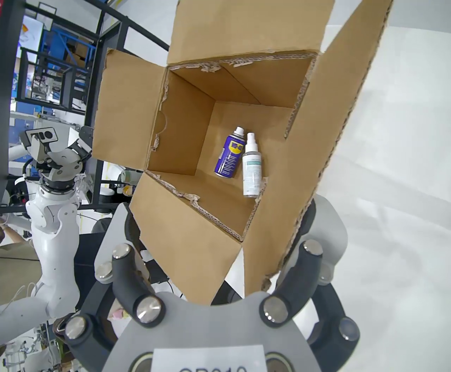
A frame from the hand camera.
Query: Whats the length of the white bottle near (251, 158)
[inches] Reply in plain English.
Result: At its longest, the white bottle near (251, 158) measures roughly 5.5 in.
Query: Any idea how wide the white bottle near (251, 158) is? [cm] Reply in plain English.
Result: For the white bottle near (251, 158), the width is 3.8 cm.
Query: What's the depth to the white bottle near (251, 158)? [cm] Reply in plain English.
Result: In this image, the depth of the white bottle near (251, 158) is roughly 35.5 cm.
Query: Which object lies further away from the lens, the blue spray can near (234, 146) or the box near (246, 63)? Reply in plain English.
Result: Checking the blue spray can near (234, 146) against the box near (246, 63), the farther from the camera turns out to be the blue spray can.
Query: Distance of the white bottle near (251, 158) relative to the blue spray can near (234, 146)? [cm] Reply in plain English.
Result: The blue spray can near (234, 146) and the white bottle near (251, 158) are 5.8 cm apart.
